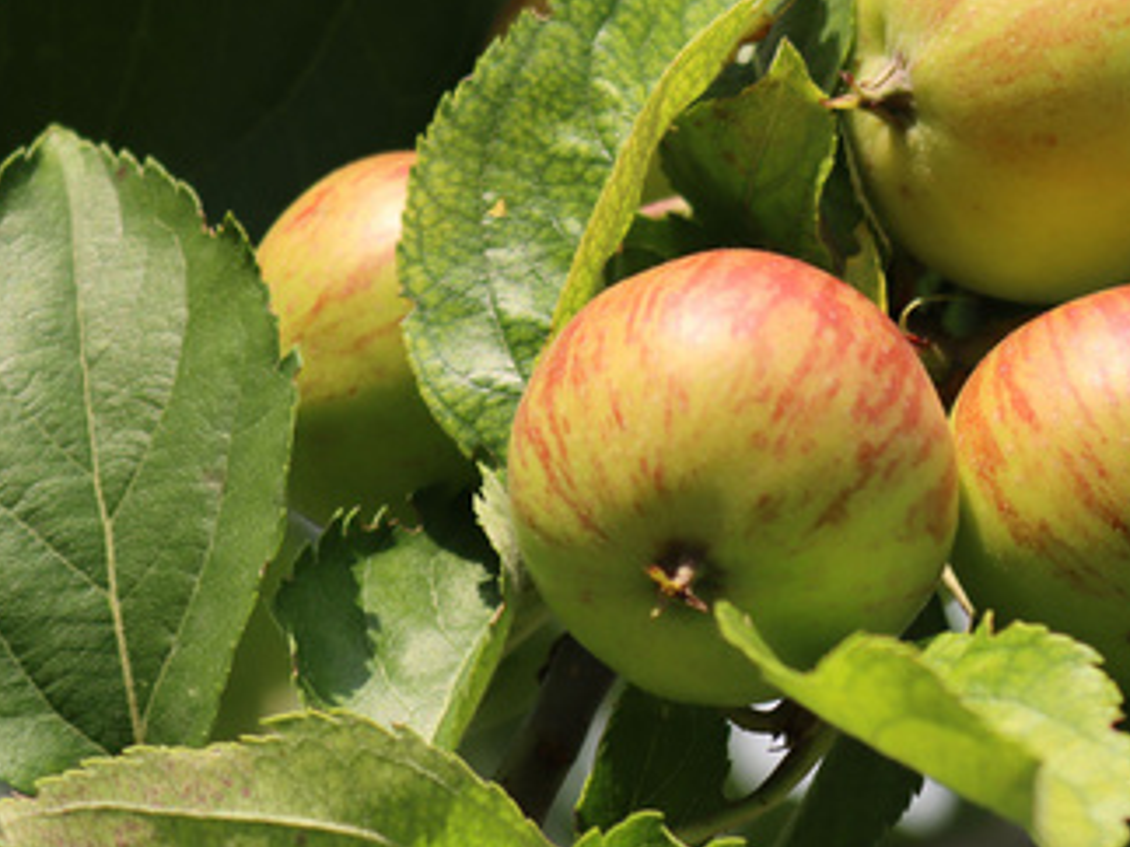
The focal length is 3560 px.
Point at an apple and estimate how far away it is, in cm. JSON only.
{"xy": [729, 470], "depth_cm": 36.6}
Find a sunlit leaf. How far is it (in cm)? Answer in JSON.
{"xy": [71, 453], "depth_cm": 40.7}
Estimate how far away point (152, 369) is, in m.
0.410
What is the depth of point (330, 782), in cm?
37.2
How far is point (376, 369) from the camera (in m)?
0.427
